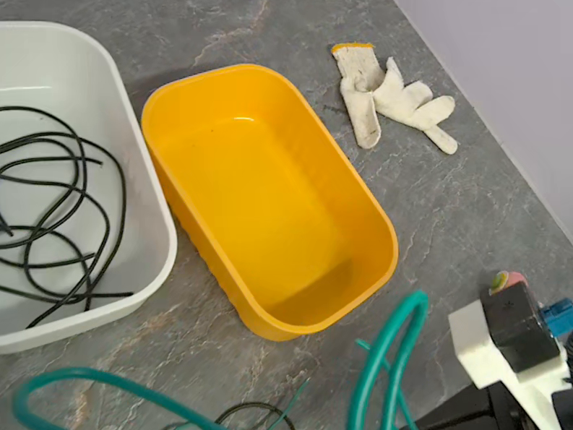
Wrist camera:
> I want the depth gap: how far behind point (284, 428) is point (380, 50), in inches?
10.7
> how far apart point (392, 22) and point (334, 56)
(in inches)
6.0
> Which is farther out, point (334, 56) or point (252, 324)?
point (334, 56)
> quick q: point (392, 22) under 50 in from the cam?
Yes.
